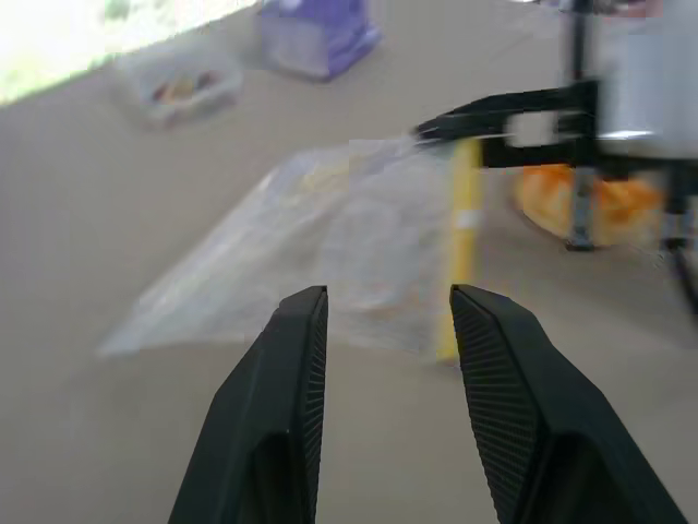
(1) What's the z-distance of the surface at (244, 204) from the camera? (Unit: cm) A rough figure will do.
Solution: 33 cm.
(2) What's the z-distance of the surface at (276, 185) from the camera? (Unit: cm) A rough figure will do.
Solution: 34 cm.
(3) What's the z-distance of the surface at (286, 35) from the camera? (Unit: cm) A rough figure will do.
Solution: 43 cm.
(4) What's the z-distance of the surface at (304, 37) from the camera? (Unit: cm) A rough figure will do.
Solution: 42 cm.
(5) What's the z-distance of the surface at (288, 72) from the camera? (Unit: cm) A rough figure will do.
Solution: 47 cm.
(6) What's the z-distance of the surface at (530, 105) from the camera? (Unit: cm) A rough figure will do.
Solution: 22 cm.
